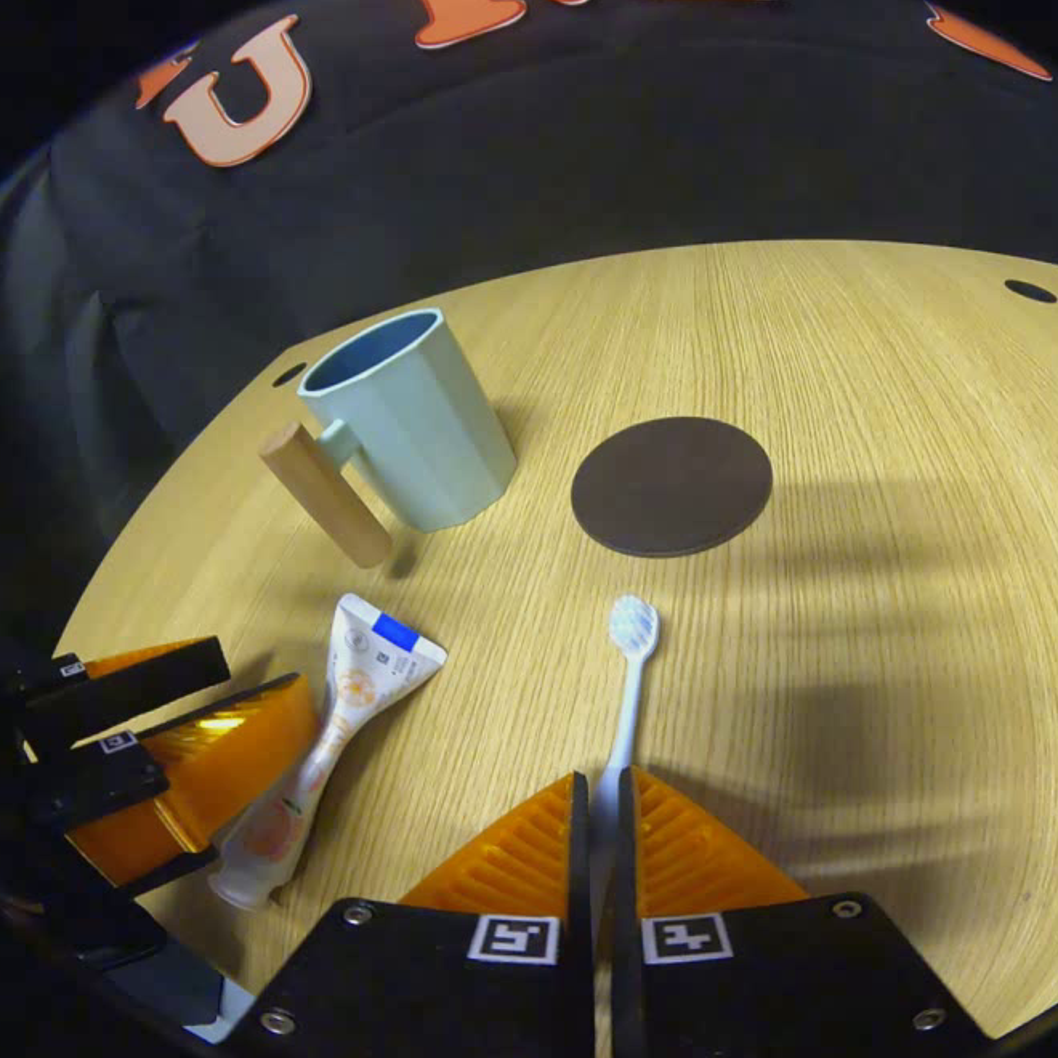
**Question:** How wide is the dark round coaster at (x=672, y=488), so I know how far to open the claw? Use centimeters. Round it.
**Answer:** 8 cm.

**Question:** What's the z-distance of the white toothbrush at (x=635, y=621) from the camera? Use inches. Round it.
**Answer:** 7 in.

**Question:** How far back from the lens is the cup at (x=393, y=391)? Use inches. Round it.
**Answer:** 7 in.

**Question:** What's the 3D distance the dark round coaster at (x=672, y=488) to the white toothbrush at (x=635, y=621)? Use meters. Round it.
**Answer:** 0.07 m.

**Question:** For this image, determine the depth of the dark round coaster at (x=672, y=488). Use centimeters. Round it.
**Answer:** 21 cm.

